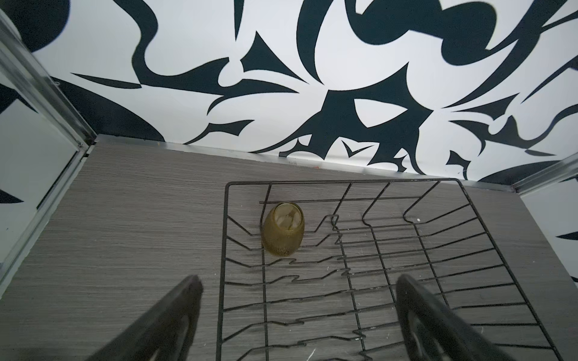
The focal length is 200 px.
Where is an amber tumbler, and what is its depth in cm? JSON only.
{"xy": [283, 229], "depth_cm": 30.0}
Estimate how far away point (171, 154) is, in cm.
43.2
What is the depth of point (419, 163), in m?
0.563
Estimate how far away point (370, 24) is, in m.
0.296
